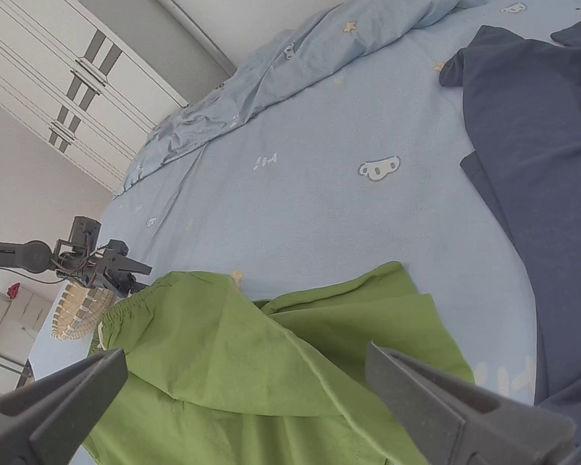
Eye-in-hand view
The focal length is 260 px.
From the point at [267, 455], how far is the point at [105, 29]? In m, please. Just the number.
1.643
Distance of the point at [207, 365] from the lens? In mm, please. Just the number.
234
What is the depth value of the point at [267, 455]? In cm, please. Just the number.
18.5
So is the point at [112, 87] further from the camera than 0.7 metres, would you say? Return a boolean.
True
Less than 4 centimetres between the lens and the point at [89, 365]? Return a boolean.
False
